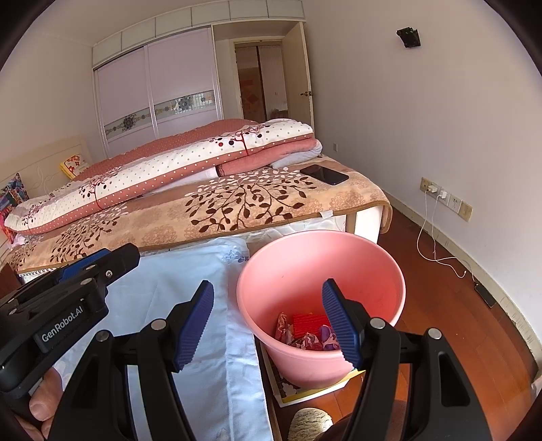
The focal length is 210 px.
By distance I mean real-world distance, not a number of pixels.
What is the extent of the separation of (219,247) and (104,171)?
158.4 cm

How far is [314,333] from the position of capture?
36.0 cm

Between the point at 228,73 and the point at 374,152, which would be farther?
the point at 228,73

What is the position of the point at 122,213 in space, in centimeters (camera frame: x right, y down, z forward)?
(-49.8, -5.7, 57.8)

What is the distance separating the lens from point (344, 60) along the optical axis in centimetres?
136.5

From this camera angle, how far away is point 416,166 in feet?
3.50

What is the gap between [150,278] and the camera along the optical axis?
33.7cm

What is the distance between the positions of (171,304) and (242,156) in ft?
1.72

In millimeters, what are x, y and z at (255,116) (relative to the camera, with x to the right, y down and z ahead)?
(-239, -1930, 3182)

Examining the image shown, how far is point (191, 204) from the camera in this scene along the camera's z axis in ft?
1.80

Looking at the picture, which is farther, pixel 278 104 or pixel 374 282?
pixel 278 104

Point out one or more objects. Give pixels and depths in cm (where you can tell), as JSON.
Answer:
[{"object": "pink bucket", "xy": [322, 271], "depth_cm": 36.8}, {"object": "charger cable", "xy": [435, 259]}, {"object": "light blue cloth", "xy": [190, 271], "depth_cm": 33.9}]

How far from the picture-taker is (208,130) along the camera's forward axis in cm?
142.5

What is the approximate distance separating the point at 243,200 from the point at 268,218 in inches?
3.35

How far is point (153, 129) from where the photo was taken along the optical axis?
7.102 feet

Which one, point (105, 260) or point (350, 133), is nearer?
point (105, 260)

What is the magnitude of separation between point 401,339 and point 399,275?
19.3 centimetres

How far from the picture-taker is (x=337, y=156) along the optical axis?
6.953 feet
